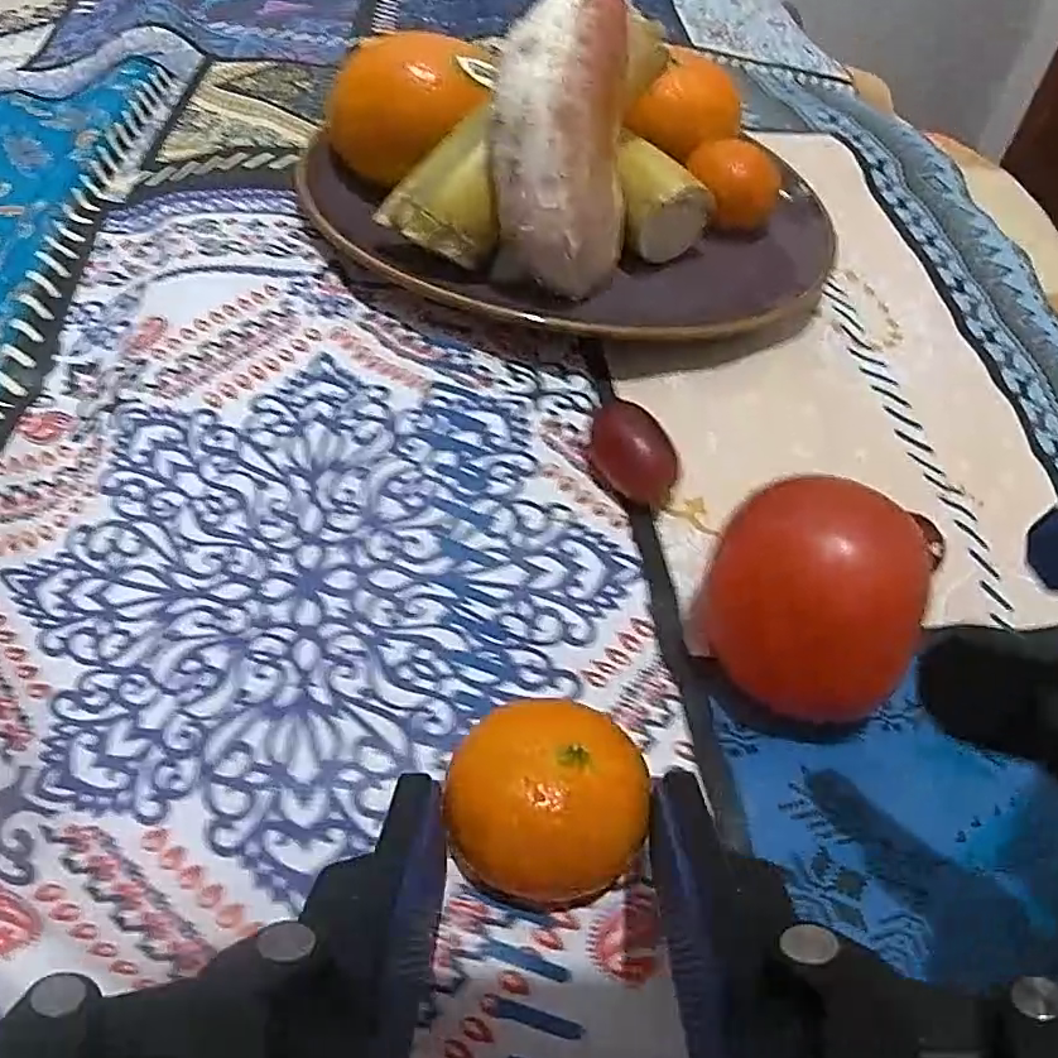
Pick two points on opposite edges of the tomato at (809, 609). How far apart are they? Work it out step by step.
Physical size ≈ 4.9 cm
Opposite edges: (767, 712), (862, 484)
Size in pixels = √((862 − 767)² + (712 − 484)²) = 247 px
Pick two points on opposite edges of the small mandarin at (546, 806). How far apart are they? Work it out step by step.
Physical size ≈ 3.3 cm
Opposite edges: (540, 908), (554, 700)
Size in pixels = √((554 − 540)² + (908 − 700)²) = 208 px
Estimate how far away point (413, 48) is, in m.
0.208
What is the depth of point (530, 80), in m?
0.170
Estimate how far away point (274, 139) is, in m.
0.258
